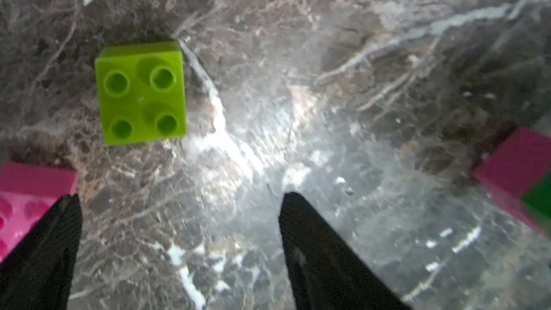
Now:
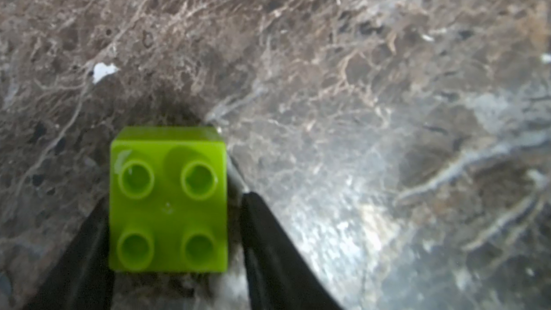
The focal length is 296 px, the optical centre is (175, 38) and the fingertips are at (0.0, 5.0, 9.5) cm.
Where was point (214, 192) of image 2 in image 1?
[175, 86]
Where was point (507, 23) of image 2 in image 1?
out of view
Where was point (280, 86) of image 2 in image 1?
[237, 2]
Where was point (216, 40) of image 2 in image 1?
out of view
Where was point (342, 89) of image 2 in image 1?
[284, 2]
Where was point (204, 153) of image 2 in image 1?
[166, 60]
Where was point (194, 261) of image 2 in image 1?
[164, 133]
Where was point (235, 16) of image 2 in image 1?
out of view
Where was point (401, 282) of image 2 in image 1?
[314, 133]
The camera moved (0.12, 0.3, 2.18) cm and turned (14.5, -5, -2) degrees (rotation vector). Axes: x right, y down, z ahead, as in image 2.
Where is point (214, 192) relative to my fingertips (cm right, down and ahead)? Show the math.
In image 1: (175, 86)
Lens distortion: small, but non-square pixels can throw off triangulation
Depth by eye ≈ 7.7 cm
Right of the camera ≈ 1.0 cm
Down from the camera ≈ 3.7 cm
Offset = (right, down, depth) − fingertips = (1.0, 3.7, 7.7) − (0.0, 5.0, 9.5) = (1.0, -1.3, -1.8) cm
If I closed now, would that point be between the fingertips? no
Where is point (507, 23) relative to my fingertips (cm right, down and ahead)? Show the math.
In image 1: out of view, so can't triangulate
Depth by eye ≈ 10.1 cm
Right of the camera = (x − centre x) × depth ÷ focal length = (507 − 175) × 10.1 ÷ 296 = 11.3 cm
Down from the camera = (y − centre y) × depth ÷ focal length = (23 − 38) × 10.1 ÷ 296 = -0.5 cm
Offset = (right, down, depth) − fingertips = (11.3, -0.5, 10.1) − (0.0, 5.0, 9.5) = (11.3, -5.5, 0.6) cm
If I closed now, would that point be between the fingertips? no
